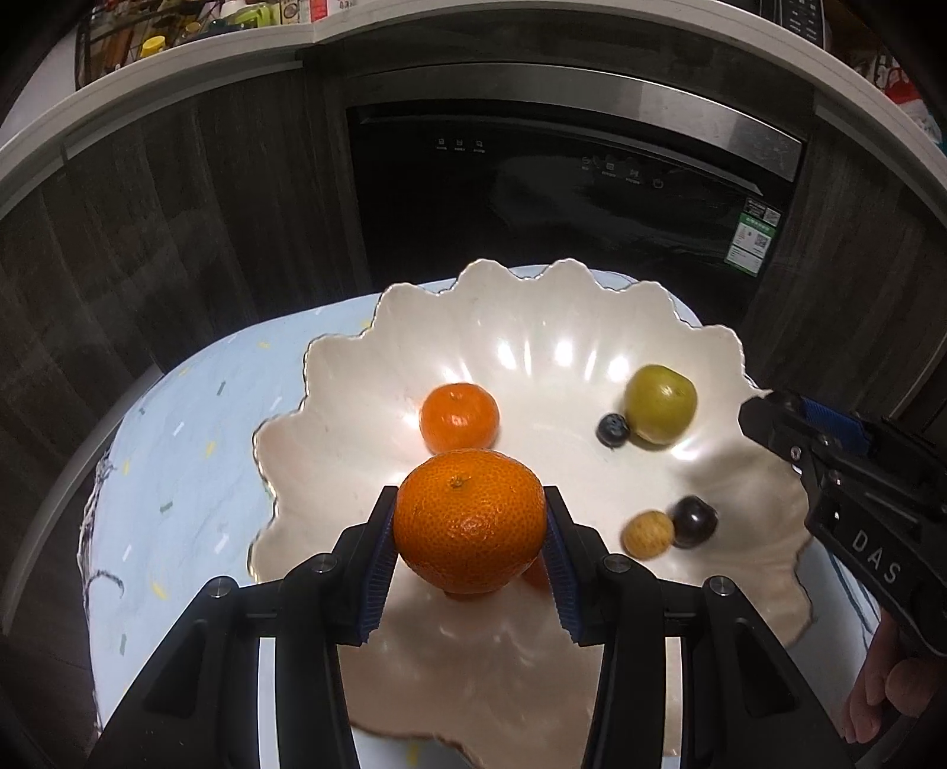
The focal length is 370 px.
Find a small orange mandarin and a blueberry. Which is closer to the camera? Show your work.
Small orange mandarin: pixel (458, 414), depth ≈ 19.3 cm
Blueberry: pixel (695, 519), depth ≈ 15.7 cm
Compare the depths: 15.7 < 19.3
Closer to the camera: blueberry
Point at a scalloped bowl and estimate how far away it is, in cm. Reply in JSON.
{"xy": [488, 677], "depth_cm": 13.1}
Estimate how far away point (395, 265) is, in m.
0.589
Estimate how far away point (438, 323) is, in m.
0.232
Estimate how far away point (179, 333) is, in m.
0.377
